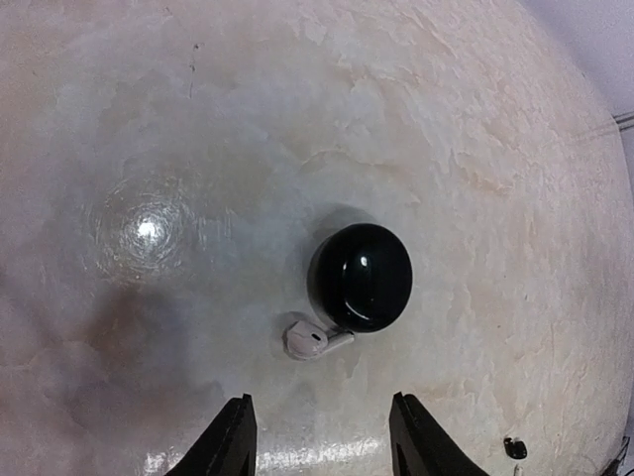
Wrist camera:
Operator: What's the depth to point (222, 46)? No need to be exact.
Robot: around 15 cm
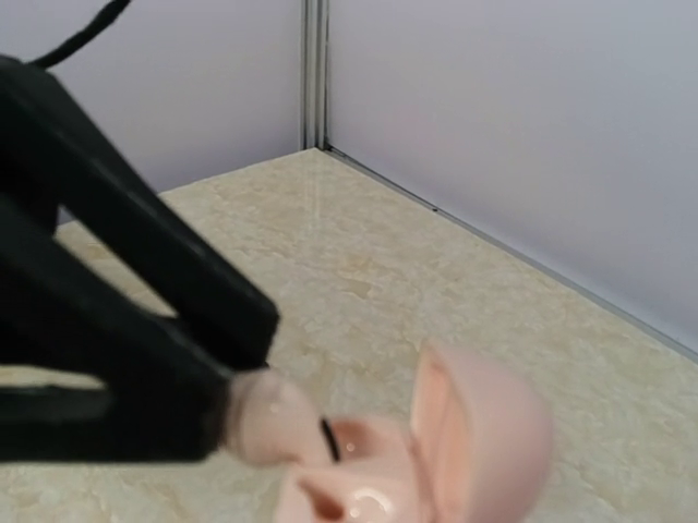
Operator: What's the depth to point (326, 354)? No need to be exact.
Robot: around 51 cm
